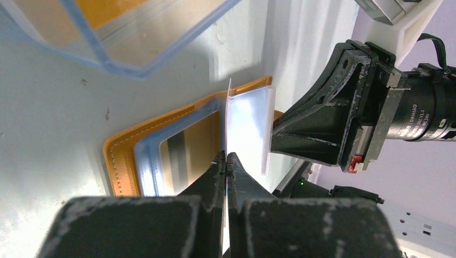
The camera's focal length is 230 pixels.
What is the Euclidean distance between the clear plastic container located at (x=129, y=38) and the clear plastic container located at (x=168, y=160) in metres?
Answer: 0.072 metres.
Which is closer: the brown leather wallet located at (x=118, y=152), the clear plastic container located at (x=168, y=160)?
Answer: The brown leather wallet.
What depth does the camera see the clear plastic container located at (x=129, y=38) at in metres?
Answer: 0.102 metres.
